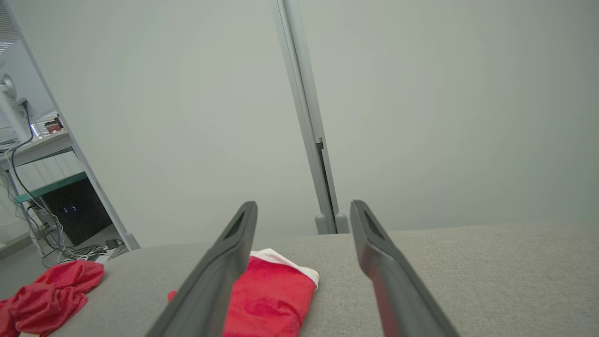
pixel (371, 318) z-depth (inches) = 10.3
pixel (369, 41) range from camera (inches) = 22.3
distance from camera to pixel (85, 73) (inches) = 32.3
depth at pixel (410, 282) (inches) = 2.6
